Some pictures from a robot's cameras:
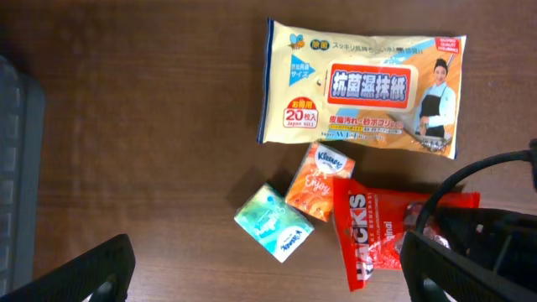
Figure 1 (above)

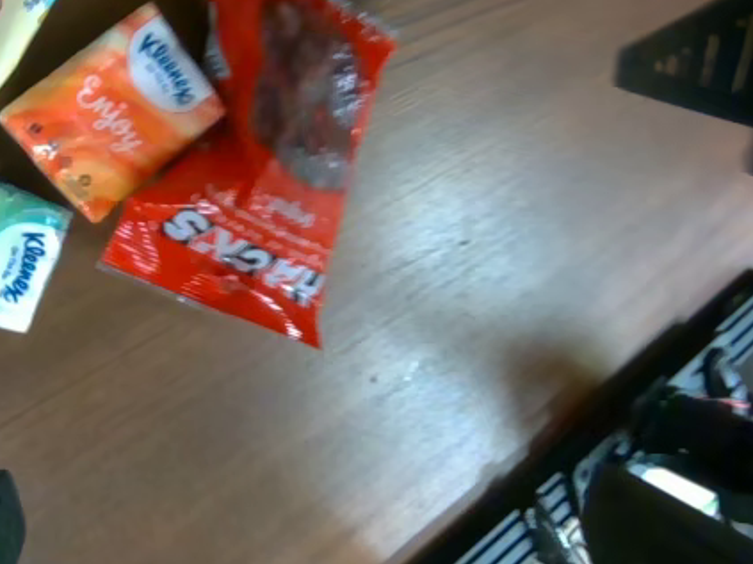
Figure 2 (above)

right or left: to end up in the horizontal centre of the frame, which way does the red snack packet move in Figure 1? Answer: left
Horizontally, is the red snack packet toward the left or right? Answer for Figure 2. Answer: left
